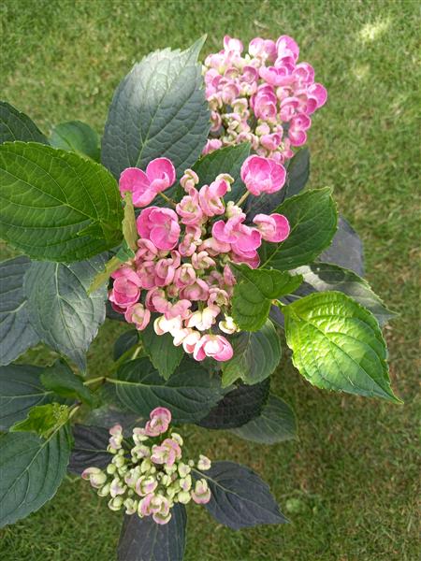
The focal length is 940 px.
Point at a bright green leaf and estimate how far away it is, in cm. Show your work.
Pixel: (338, 345)
Endpoints: (294, 302), (399, 402)
Apparent size = √((399 − 294)² + (402 − 302)²) = 145 px
Actual size ≈ 9.2 cm
Depth = focal length × actual size / apparent size = 940 × 9.2 / 145 = 59.6 cm
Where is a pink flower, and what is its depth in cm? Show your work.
Pixel: (147, 180)
Endpoints: (122, 194), (173, 167)
Apparent size = √((173 − 122)² + (194 − 167)²) = 58 px
Actual size ≈ 4.0 cm
Depth = focal length × actual size / apparent size = 940 × 4.0 / 58 = 64.8 cm
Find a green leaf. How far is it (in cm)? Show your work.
Pixel: (158, 113)
Endpoints: (118, 177), (202, 38)
Apparent size = √((202 − 118)² + (177 − 38)²) = 162 px
Actual size ≈ 12.6 cm
Depth = focal length × actual size / apparent size = 940 × 12.6 / 162 = 73.1 cm
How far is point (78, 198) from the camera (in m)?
0.59
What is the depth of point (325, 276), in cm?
79.2
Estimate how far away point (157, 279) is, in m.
0.64
